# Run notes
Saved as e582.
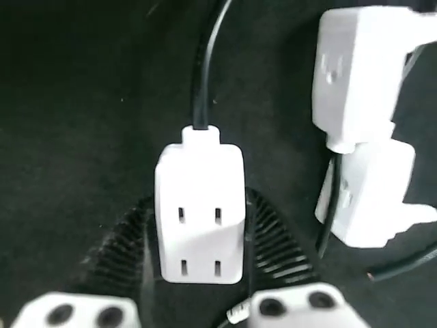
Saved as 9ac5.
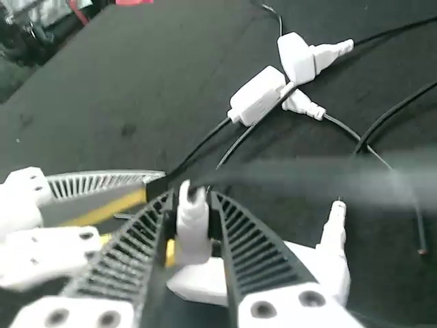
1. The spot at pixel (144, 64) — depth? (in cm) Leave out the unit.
42.6
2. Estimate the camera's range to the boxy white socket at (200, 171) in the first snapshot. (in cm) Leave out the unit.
10.4
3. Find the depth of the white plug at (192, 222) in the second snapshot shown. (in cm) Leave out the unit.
11.5
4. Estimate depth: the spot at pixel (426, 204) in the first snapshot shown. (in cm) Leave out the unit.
19.2
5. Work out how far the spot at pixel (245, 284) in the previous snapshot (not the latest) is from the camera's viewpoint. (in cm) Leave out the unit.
17.9
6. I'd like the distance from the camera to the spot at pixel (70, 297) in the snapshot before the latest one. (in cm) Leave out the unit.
7.5
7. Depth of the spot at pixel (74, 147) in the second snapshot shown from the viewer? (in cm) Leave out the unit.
36.7
